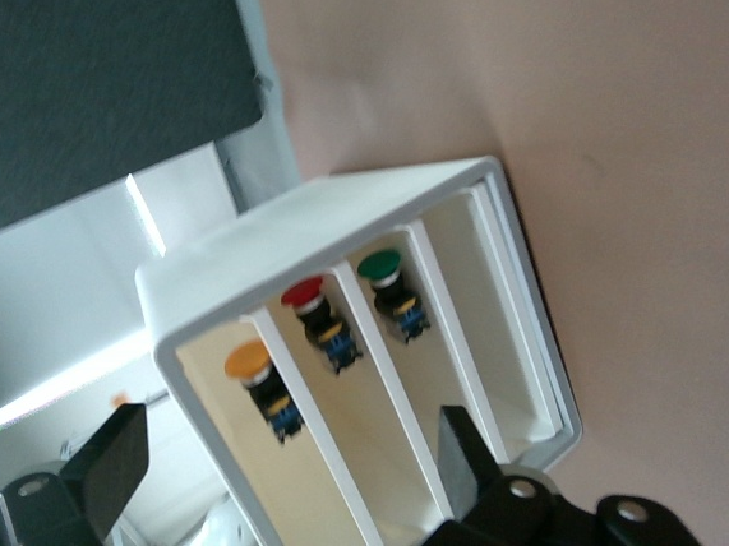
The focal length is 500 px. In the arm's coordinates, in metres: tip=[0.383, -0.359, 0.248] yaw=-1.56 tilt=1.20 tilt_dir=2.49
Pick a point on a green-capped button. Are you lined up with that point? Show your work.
Green-capped button: at (395, 286)
Spot straight below the gripper: right of the picture
Error right in the picture ≈ -0.112 m
Error up in the picture ≈ -0.183 m
Picture right, in the arm's axes = (cos(yaw), sin(yaw)) = (cos(-1.56), sin(-1.56)) = (0.011, -1.000)
Picture up, in the arm's axes = (-sin(yaw), cos(yaw)) = (1.000, 0.011)
Move = error right × picture right + error up × picture up = -0.112 × (0.011, -1.000) + (-0.183) × (1.000, 0.011) = (-0.184, 0.110) m
Goal = tip + move = (0.383, -0.359) + (-0.184, 0.110) = (0.199, -0.249) m
Length of the move = √((-0.184)² + 0.110²) = 0.214 m
Lined up (within 0.02 m)? 0.214 ≥ 0.02, so no
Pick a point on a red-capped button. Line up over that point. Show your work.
Red-capped button: at (319, 315)
Spot straight below the gripper: right of the picture
Error right in the picture ≈ -0.125 m
Error up in the picture ≈ -0.187 m
Picture right, in the arm's axes = (cos(yaw), sin(yaw)) = (cos(-1.56), sin(-1.56)) = (0.011, -1.000)
Picture up, in the arm's axes = (-sin(yaw), cos(yaw)) = (1.000, 0.011)
Move = error right × picture right + error up × picture up = -0.125 × (0.011, -1.000) + (-0.187) × (1.000, 0.011) = (-0.188, 0.123) m
Goal = tip + move = (0.383, -0.359) + (-0.188, 0.123) = (0.195, -0.236) m
Length of the move = √((-0.188)² + 0.123²) = 0.225 m
Lined up before the move (within 0.02 m)? 0.225 ≥ 0.02, so no
